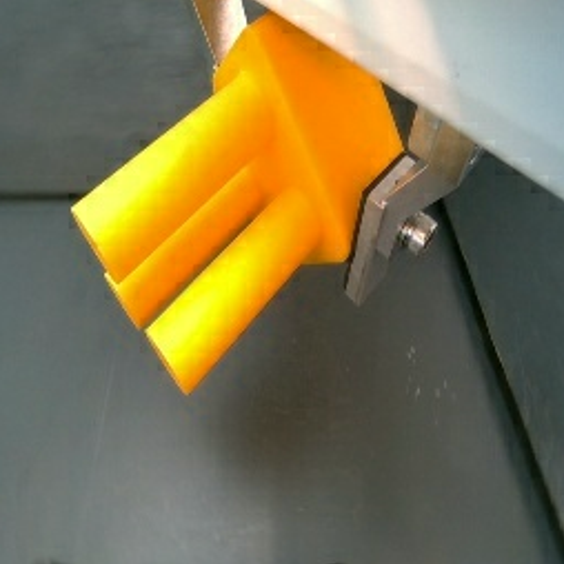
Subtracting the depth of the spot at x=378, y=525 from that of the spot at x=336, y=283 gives 7 centimeters.
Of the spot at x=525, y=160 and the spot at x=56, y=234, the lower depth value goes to the spot at x=525, y=160.
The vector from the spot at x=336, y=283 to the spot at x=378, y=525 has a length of 12 centimeters.
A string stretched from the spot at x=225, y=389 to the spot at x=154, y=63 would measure 20 centimeters.
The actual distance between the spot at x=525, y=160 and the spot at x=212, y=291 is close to 8 centimeters.
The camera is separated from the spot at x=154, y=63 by 27 centimeters.
